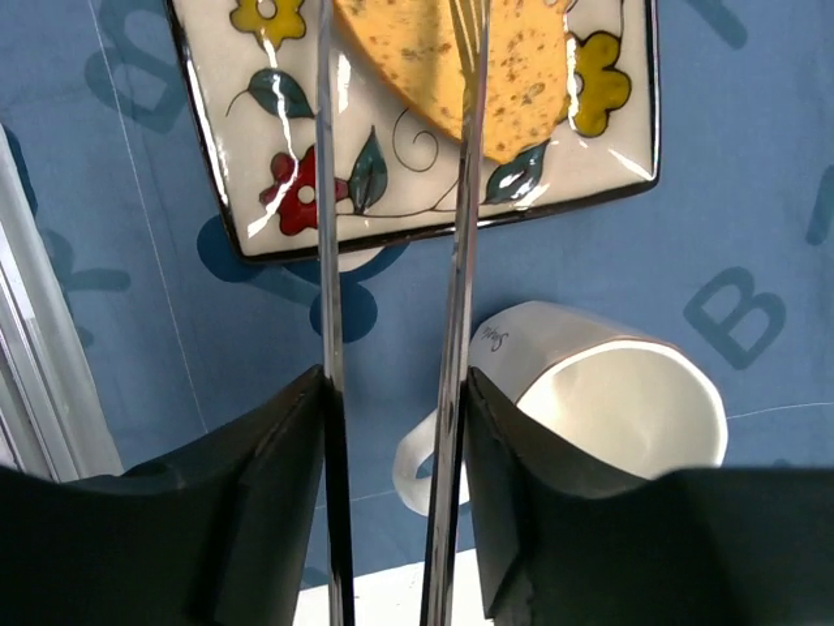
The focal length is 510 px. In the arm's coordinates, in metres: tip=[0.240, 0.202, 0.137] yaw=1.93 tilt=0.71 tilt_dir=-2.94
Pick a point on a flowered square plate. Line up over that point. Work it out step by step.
Flowered square plate: pixel (248, 51)
Where the gripper would land: (376, 308)
Gap right in the picture ≈ -0.057 m
Gap up in the picture ≈ 0.120 m
Picture right, in the arm's axes = (cos(yaw), sin(yaw)) = (cos(1.93), sin(1.93)) = (-0.352, 0.936)
Picture up, in the arm's axes = (-sin(yaw), cos(yaw)) = (-0.936, -0.352)
Move = gap right × picture right + gap up × picture up = -0.057 × (-0.352, 0.936) + 0.120 × (-0.936, -0.352) = (-0.092, -0.096) m
New position = tip + move = (0.240, 0.202) + (-0.092, -0.096) = (0.148, 0.106) m
Distance to move = √((-0.092)² + (-0.096)²) = 0.133 m
Lined up to begin with (within 0.02 m)? 0.133 ≥ 0.02, so no
